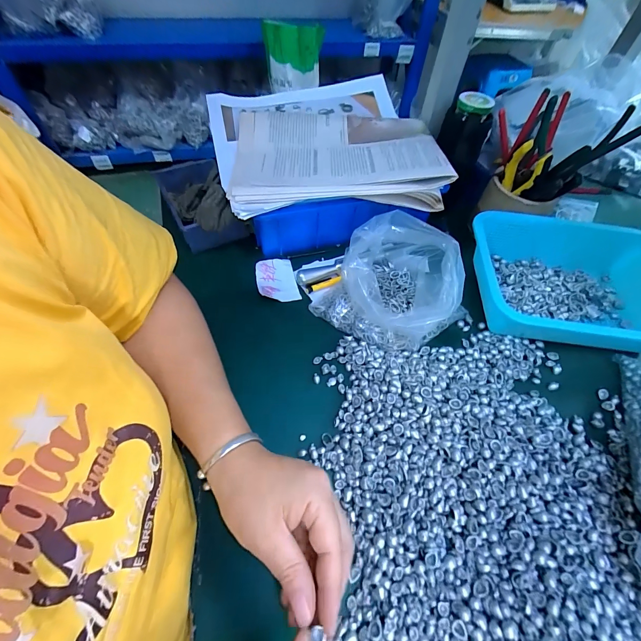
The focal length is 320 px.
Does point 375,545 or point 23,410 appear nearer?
point 23,410

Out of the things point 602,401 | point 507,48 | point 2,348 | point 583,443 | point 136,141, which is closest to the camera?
point 2,348

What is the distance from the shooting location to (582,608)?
256 millimetres

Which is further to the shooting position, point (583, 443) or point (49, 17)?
point (49, 17)

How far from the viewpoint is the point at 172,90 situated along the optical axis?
205.9 cm

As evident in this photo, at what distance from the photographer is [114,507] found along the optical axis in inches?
7.47

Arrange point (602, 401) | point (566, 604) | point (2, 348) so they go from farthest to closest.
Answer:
point (602, 401) > point (566, 604) > point (2, 348)

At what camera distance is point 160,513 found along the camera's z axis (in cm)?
22.1

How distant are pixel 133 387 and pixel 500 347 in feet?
1.29

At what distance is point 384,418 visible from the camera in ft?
1.12

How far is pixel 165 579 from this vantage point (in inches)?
9.26

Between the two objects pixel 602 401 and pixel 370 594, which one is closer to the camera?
pixel 370 594

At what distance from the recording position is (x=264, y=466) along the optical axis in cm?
23.1

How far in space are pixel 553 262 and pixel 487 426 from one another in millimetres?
303

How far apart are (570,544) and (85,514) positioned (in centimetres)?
36.8

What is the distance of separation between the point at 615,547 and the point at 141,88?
2807 mm

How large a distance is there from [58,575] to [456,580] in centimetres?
27.9

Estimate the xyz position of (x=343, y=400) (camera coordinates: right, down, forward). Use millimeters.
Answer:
(26, 87, 360)

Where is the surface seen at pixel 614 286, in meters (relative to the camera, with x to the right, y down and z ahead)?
(0.432, -0.051, 0.464)

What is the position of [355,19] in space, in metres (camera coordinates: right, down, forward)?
(0.176, -1.512, 1.567)

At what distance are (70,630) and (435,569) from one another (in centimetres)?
25.2

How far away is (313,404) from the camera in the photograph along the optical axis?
362mm

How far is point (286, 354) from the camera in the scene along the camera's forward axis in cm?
39.7
